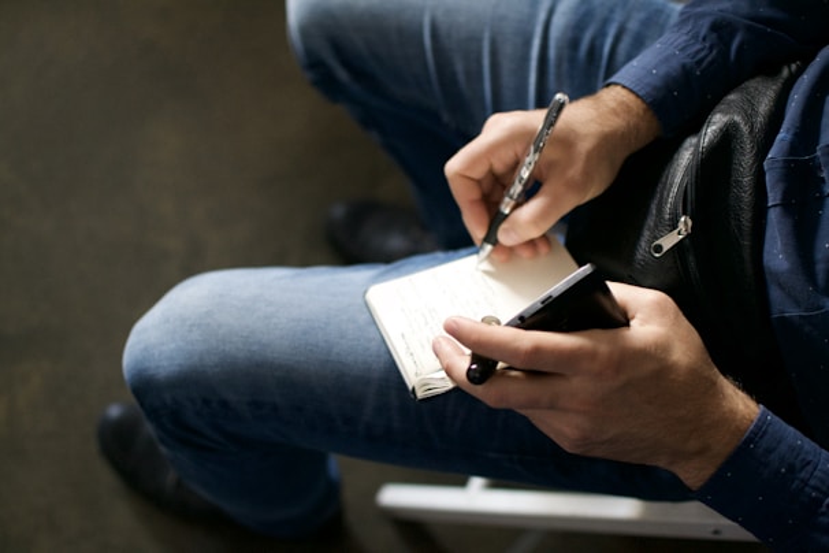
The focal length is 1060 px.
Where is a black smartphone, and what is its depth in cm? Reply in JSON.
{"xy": [561, 314], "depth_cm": 64.7}
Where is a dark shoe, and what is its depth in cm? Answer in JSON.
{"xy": [148, 464], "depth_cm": 107.8}
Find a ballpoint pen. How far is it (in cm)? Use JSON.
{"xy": [521, 177], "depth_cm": 73.8}
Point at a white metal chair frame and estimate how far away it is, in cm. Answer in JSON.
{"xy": [554, 512], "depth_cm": 95.3}
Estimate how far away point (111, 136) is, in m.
1.32
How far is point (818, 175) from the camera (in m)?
0.71
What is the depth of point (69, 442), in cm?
111.8
